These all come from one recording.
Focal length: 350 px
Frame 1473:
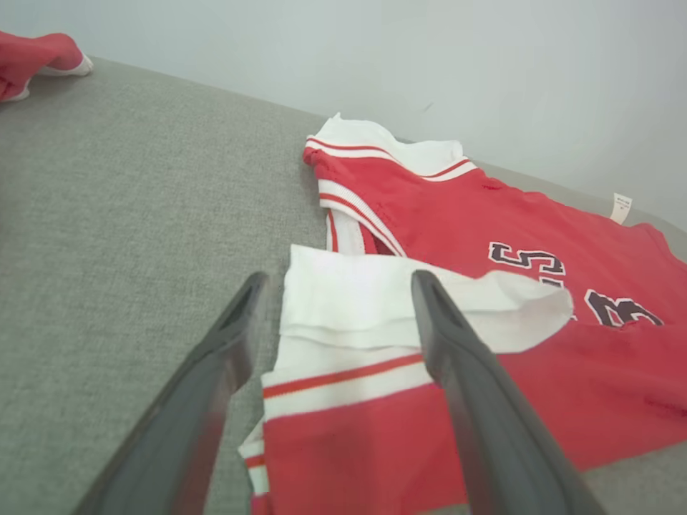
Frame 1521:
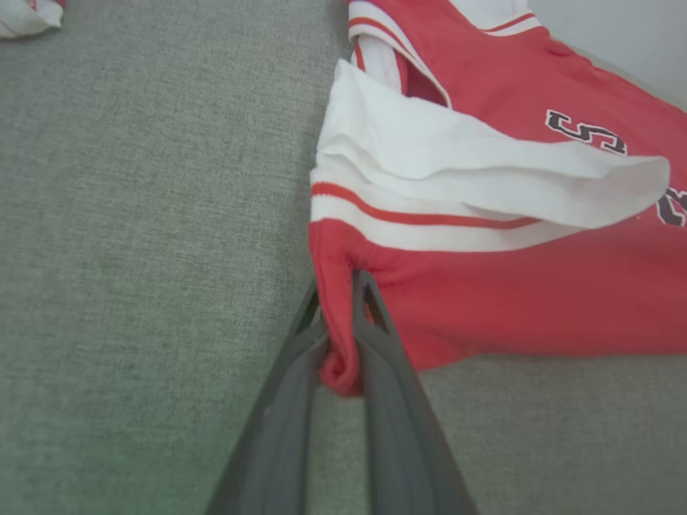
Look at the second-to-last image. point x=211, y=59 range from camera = 46 cm
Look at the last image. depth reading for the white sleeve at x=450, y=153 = 14 cm
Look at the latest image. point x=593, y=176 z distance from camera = 13 cm
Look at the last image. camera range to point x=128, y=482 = 9 cm
